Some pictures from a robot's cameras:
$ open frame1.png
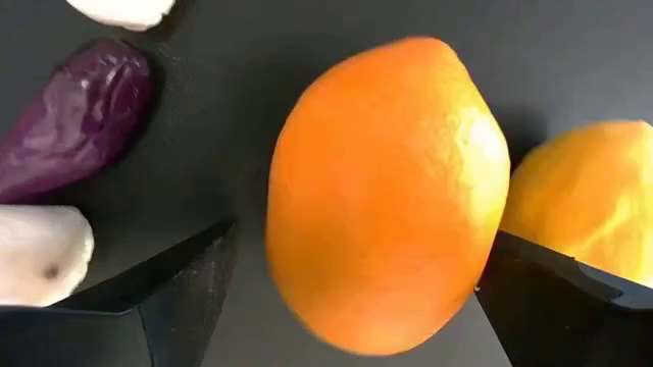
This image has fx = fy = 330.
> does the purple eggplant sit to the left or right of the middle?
left
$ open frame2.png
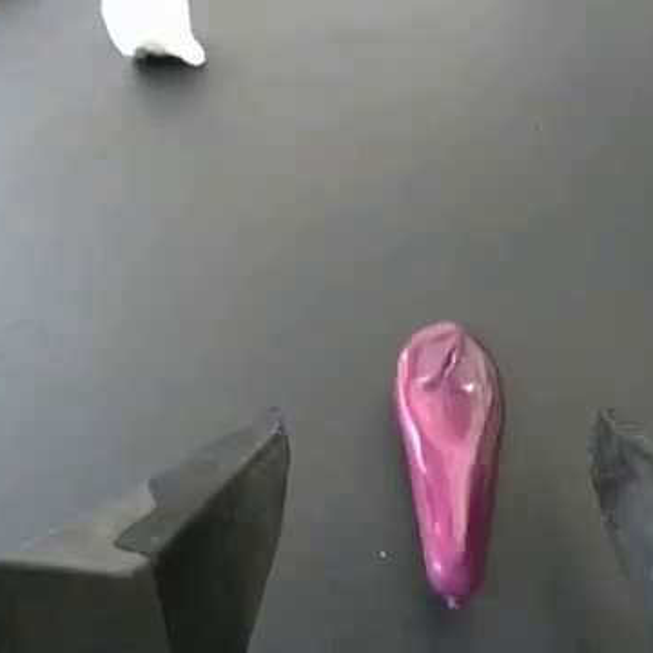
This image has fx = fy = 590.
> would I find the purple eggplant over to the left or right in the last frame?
right
